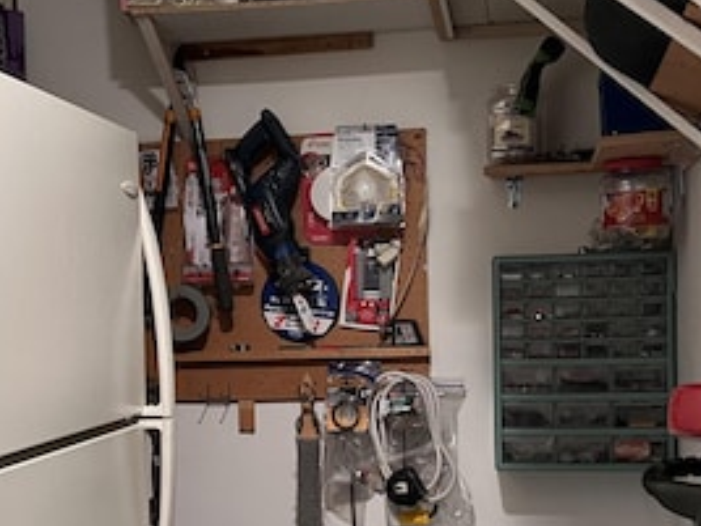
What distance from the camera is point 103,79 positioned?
2738 mm

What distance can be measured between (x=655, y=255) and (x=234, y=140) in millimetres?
1054

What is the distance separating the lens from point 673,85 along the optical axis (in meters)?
1.84

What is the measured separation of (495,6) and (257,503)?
132 centimetres

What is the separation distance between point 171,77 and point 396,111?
1.82ft

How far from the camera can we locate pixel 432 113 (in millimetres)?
2639

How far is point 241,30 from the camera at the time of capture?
2.59 m

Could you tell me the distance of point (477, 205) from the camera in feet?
8.60

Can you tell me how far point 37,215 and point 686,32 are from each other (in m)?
0.93

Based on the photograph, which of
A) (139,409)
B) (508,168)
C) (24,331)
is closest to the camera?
(24,331)

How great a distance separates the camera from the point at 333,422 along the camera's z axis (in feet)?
8.41

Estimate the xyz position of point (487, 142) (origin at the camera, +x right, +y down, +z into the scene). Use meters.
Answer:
(0.32, -0.28, 2.58)

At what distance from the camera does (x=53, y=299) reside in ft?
5.04

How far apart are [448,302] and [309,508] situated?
613 millimetres

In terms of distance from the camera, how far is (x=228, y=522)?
2644mm

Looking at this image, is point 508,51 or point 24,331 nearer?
point 24,331

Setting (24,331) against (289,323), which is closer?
(24,331)

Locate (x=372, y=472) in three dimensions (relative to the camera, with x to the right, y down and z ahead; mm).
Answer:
(54, 523, 2600)

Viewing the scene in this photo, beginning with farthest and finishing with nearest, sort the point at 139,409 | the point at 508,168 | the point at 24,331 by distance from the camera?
the point at 508,168 → the point at 139,409 → the point at 24,331

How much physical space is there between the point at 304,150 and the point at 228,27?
1.13ft

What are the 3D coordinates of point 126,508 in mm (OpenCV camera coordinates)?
(-391, 429, 1790)

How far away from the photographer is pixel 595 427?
8.07ft
